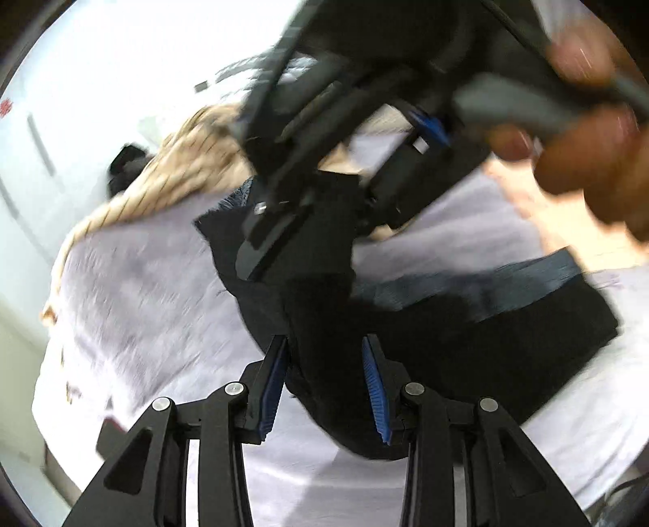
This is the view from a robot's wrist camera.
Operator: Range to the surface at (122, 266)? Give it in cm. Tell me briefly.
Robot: Relative to the camera, the surface at (122, 266) sits at a depth of 28.0 cm.
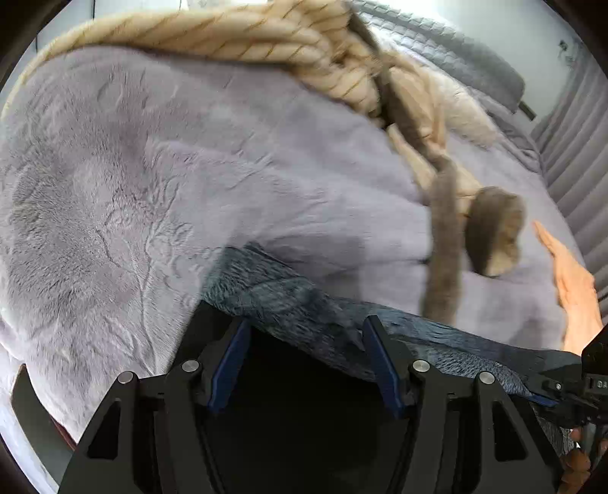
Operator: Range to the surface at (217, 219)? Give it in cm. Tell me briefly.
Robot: Relative to the camera, the surface at (217, 219) sits at a depth of 14.5 cm.
